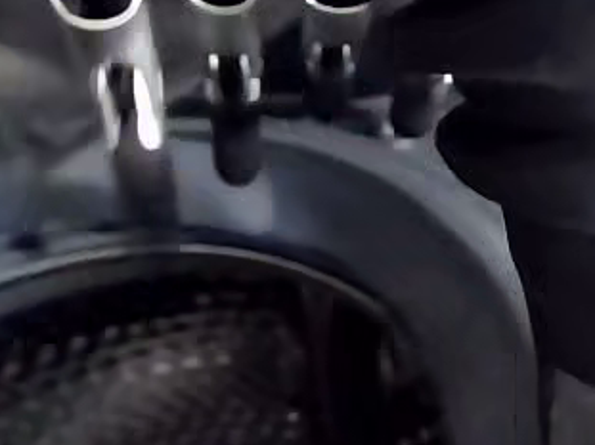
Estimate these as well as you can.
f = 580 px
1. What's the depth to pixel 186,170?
20.8 centimeters.
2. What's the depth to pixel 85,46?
15.7 centimeters.
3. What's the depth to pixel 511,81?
6.3 centimeters.
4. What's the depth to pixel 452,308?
26.6 centimeters.
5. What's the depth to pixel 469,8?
6.7 centimeters.
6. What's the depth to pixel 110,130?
19.1 centimeters.
